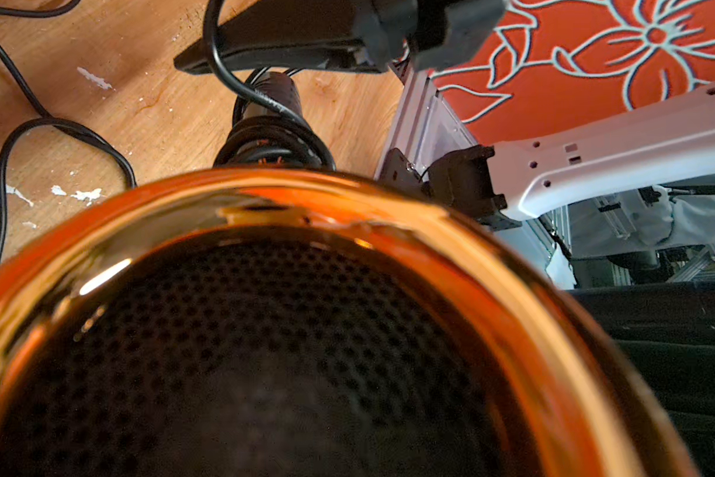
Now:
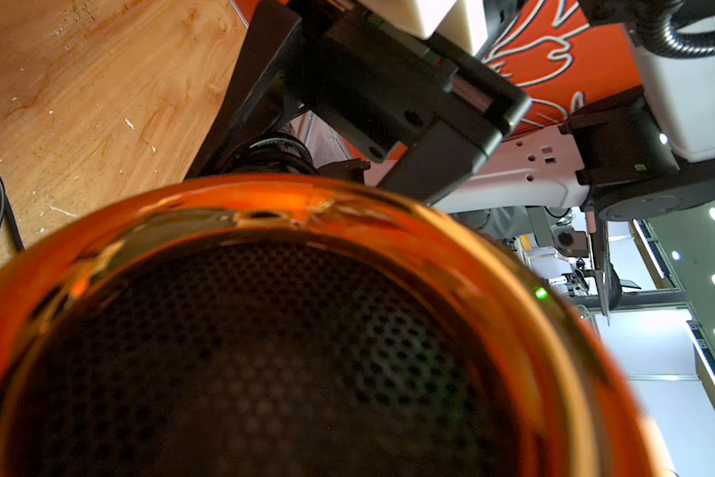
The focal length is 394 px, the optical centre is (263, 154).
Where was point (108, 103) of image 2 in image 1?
[220, 100]
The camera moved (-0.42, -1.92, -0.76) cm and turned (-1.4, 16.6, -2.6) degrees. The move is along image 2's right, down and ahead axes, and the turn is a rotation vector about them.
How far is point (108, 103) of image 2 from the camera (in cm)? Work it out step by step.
Same point in image 1: (220, 100)
Lens distortion: small
Corrected for the turn = (220, 100) rotated by (1.4, -16.6, 2.6) degrees = (100, 81)
Disparity in y = 81 − 103 = -22 px
Pixels from centre = 81 − 154 = -73 px
Depth = (focal length × move down − pixels from centre × move ahead) ÷ disparity = (394 × (-1.92) − (-73) × (-0.76)) ÷ (-22) = (-756.48 − 55.48) ÷ (-22) = -811.96 ÷ (-22) = 36.9 cm
